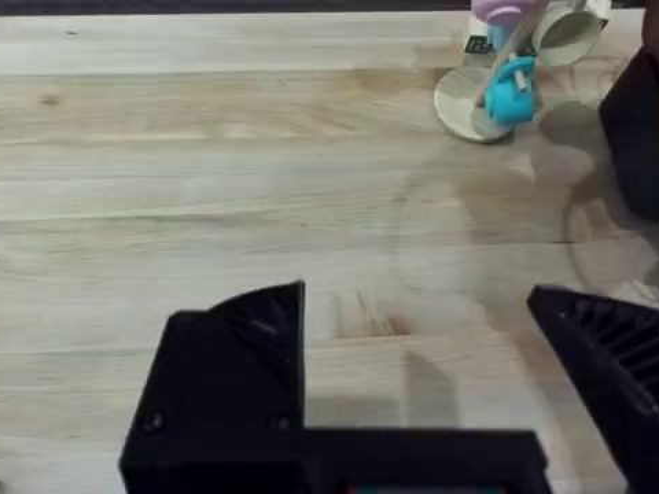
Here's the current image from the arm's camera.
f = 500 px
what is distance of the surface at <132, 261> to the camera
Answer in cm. Around 50.3 cm.
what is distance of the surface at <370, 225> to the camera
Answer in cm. Around 53.6 cm.
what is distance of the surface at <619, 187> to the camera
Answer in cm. Around 57.4 cm.
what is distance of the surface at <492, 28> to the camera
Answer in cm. Around 51.9 cm.
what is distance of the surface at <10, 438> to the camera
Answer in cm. Around 43.7 cm.
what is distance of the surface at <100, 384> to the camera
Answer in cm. Around 45.9 cm.
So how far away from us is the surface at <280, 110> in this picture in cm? Around 58.0 cm.
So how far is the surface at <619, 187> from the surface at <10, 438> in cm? Around 67.1 cm.
